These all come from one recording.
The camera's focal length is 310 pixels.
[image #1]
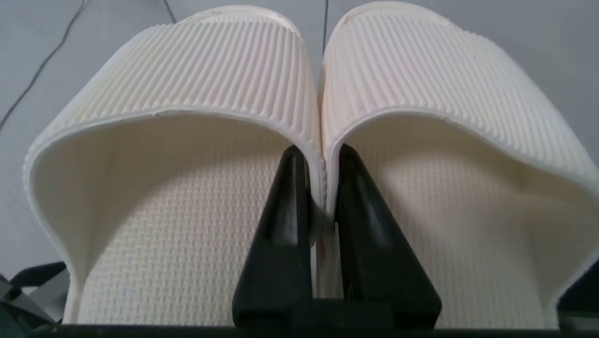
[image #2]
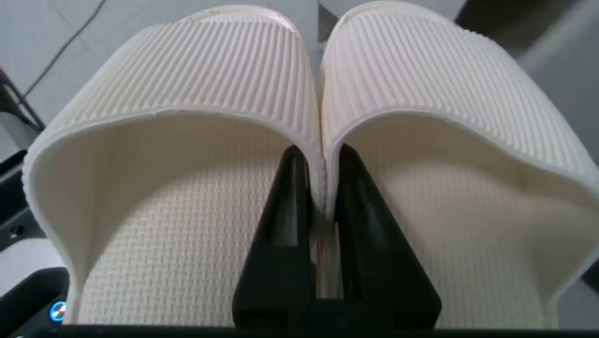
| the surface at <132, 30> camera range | 31 inches |
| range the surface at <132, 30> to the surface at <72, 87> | 8 inches |
